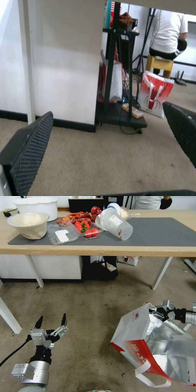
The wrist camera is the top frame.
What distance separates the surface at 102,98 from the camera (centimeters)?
~122.2 cm

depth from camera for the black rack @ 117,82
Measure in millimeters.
~1128 mm

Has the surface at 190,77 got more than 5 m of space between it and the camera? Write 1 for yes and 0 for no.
0

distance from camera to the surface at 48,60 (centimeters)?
~85.6 cm

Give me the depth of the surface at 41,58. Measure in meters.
~0.853 m

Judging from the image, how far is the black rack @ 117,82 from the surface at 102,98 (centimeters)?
~19.0 cm

